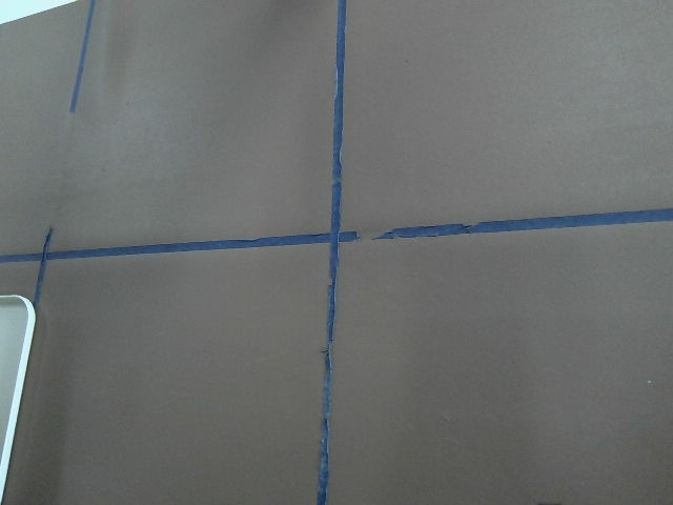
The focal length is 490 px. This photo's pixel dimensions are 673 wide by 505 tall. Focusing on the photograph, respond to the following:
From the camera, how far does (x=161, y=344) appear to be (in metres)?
0.527

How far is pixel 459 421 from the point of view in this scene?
15.92 inches

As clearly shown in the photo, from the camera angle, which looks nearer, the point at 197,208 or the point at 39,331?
the point at 197,208

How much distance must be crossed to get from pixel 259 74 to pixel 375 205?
22.8 cm

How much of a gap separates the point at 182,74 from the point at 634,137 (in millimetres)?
509

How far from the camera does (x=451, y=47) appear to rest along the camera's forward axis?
0.491 meters

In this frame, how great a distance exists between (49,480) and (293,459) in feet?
0.982

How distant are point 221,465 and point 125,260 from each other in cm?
26.2

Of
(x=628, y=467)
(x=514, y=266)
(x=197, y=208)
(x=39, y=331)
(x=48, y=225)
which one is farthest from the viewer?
(x=48, y=225)

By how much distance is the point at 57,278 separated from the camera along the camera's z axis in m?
0.606

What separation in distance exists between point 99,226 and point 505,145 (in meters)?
0.480

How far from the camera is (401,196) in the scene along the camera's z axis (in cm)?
47.2

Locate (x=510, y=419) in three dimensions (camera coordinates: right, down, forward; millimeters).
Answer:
(139, 136, 392)

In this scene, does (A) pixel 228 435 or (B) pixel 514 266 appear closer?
(B) pixel 514 266

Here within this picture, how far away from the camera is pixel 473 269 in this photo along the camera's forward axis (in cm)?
43.0

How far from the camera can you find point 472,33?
487 millimetres

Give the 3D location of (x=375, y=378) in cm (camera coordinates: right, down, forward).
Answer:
(3.4, 11.5, 43.7)

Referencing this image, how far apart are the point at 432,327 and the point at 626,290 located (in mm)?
156

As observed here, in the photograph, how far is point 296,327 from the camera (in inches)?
18.76

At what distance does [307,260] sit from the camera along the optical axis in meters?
0.490

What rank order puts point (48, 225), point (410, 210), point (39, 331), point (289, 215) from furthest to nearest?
point (48, 225) → point (39, 331) → point (289, 215) → point (410, 210)

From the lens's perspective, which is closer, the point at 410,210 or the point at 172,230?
the point at 410,210

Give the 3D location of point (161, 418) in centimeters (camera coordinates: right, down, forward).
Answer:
(-18.3, 17.4, 50.5)
